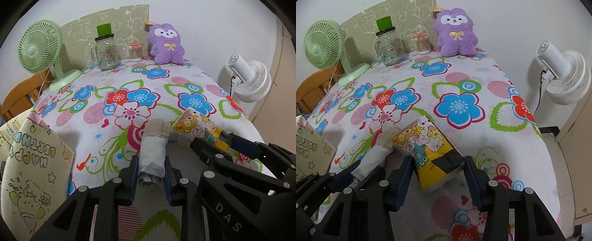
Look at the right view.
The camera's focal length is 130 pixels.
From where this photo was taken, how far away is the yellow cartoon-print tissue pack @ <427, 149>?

That's 4.6 in.

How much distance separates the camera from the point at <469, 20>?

13.3 in, roughly.

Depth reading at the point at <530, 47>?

17.1 in.

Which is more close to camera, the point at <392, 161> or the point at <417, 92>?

Looks like the point at <392, 161>.

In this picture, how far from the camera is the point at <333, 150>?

6.3 in.

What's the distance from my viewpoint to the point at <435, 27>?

14.2 in from the camera.

